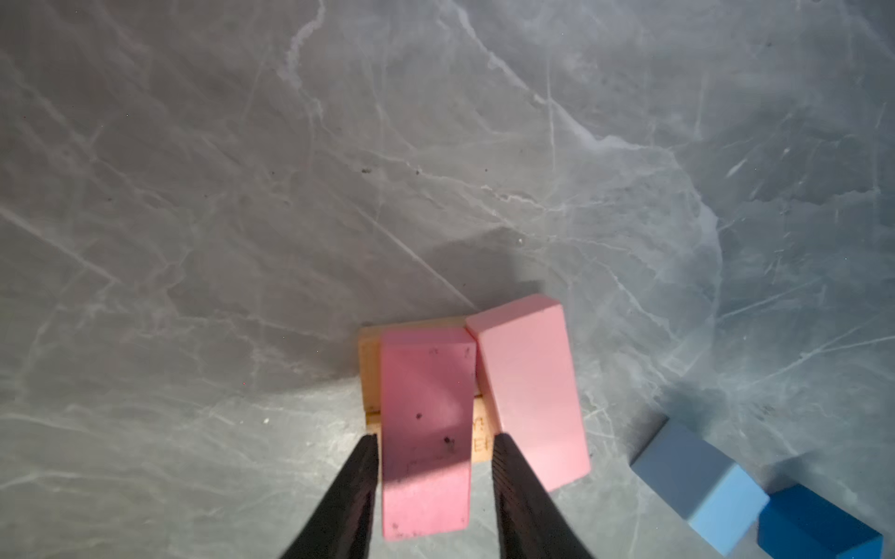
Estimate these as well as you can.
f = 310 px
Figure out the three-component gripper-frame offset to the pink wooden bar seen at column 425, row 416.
Roughly 0.002 metres to the left, 0.009 metres up and 0.006 metres forward.
